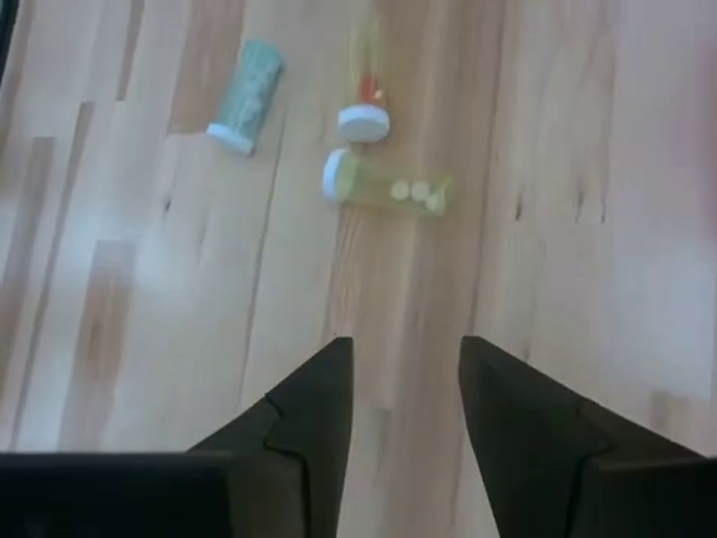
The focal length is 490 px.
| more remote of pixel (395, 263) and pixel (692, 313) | Pixel (395, 263) |
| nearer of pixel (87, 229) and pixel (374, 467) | Pixel (374, 467) |
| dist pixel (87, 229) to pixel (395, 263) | 8.8 inches |
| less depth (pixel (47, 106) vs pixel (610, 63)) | Pixel (610, 63) |
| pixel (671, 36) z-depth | 8.6 inches |
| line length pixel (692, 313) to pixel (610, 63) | 4.7 inches |
